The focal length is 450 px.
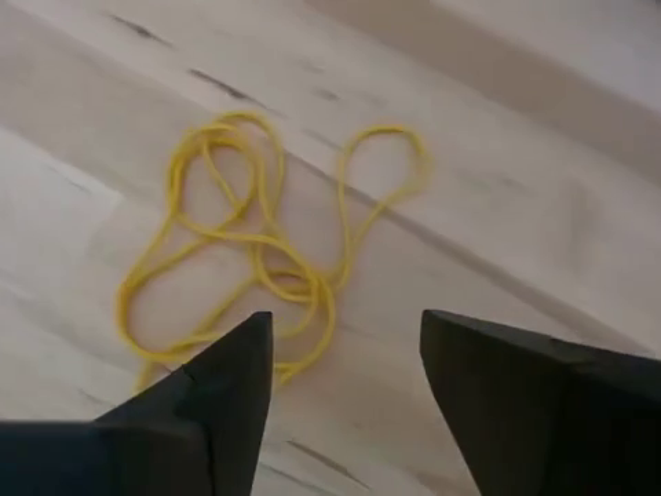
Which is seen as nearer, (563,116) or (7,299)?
(7,299)

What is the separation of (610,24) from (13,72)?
0.785ft

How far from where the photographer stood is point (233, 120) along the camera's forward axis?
167 mm

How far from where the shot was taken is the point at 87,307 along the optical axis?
0.149m

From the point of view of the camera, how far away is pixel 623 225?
17.1 cm

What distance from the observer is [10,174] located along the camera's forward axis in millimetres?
156

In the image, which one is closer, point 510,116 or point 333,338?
point 333,338

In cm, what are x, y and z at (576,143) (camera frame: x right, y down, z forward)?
(9.4, -4.0, 17.6)

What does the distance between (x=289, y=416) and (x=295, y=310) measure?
0.115ft

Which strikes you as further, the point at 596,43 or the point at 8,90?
the point at 596,43

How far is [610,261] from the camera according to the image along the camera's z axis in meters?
0.167

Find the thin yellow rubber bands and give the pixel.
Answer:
(255, 255)

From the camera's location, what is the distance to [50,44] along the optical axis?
0.168 m

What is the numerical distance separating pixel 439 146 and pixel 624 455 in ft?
0.433

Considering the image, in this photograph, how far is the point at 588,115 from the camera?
0.587ft

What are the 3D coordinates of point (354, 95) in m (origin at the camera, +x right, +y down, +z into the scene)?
(0.009, -0.059, 0.173)

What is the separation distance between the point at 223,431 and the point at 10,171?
0.479 feet

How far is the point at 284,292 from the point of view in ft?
0.505
